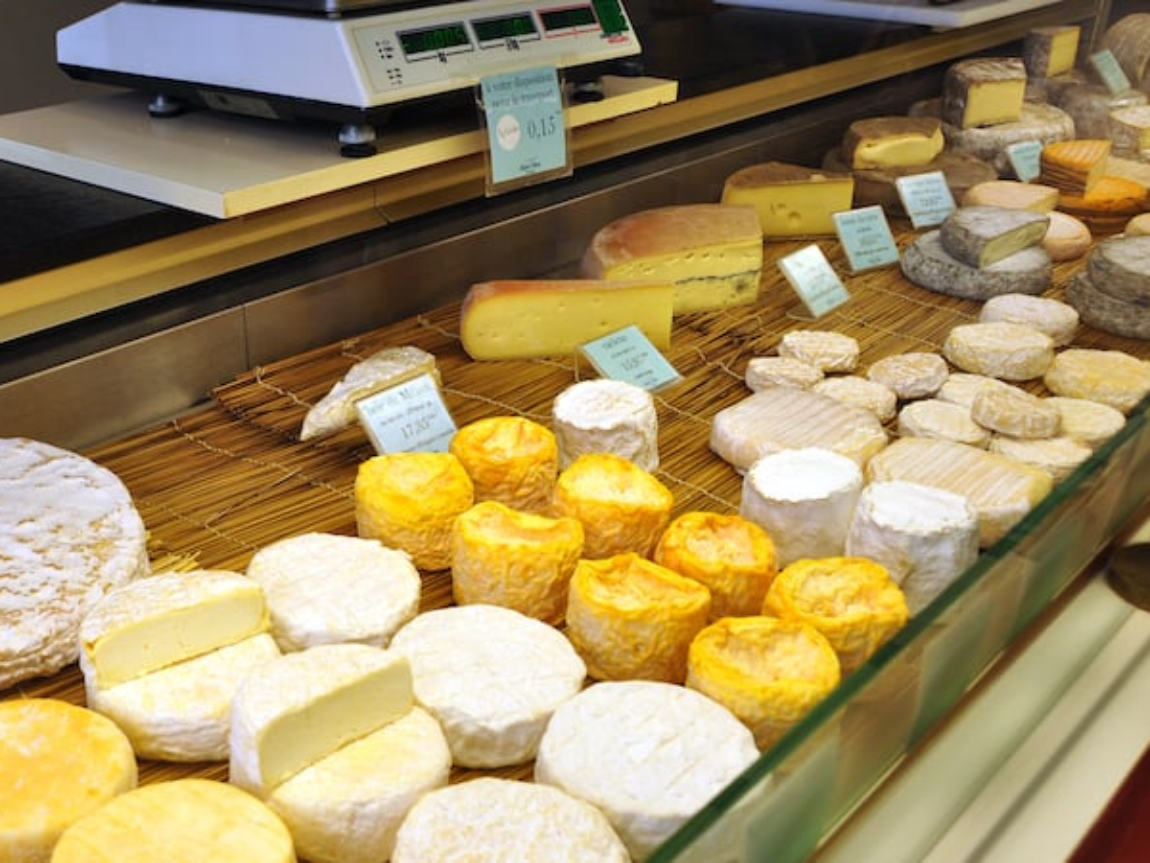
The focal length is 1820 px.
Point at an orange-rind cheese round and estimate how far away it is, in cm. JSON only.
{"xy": [763, 672], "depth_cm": 101.2}
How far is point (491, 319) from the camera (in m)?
1.49
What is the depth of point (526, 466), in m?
1.22
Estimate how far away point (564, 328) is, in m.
1.51
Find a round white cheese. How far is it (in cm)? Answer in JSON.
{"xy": [489, 679], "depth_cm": 103.0}
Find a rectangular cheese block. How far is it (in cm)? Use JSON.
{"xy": [558, 315], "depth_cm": 149.9}
